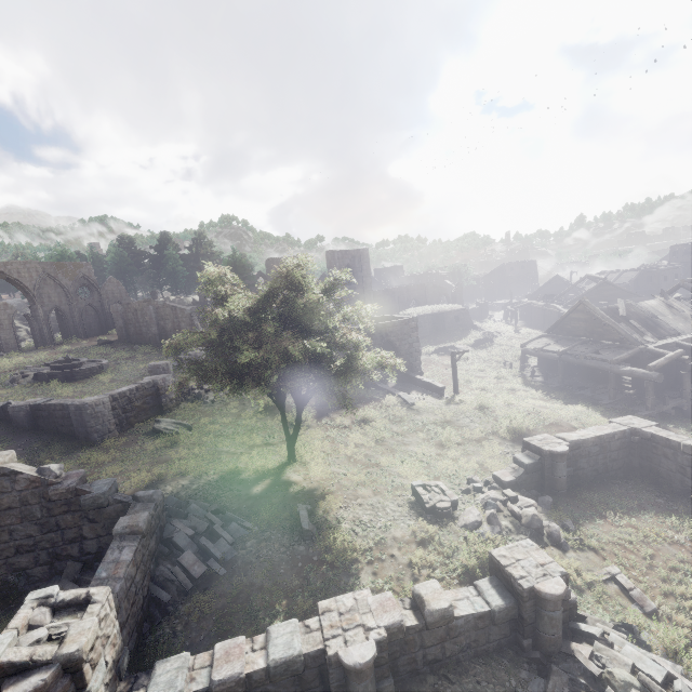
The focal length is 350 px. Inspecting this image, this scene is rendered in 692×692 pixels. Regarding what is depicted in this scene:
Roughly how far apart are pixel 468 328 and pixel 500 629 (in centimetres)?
4024

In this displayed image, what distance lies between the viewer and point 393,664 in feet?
25.1

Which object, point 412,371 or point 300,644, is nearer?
point 300,644

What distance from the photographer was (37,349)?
129ft

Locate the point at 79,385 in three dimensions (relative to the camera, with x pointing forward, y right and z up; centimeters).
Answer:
(2772, -2135, -316)

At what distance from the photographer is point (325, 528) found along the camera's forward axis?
12.4 m

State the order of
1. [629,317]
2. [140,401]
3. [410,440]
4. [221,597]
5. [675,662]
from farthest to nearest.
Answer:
[629,317], [140,401], [410,440], [221,597], [675,662]

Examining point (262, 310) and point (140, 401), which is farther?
point (140, 401)

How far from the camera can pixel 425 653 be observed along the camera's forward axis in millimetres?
7820

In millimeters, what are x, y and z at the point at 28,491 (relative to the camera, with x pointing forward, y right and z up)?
(9805, -8993, -4121)

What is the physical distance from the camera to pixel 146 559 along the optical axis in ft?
31.5

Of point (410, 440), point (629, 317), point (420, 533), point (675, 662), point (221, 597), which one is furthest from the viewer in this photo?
point (629, 317)

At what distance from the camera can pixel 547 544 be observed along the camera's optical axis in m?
11.6

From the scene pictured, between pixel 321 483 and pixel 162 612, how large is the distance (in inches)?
276

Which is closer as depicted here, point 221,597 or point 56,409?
point 221,597

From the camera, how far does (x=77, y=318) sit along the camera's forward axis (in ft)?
144

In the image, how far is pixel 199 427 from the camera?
21.3 m

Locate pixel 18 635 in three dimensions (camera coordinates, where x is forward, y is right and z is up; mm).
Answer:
(5953, -5628, -4976)

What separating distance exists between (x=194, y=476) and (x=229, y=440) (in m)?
4.28

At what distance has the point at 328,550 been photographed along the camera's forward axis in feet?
37.8

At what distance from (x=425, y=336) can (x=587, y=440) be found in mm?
29089

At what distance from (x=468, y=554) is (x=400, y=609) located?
13.9ft

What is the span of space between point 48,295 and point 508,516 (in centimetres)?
5163
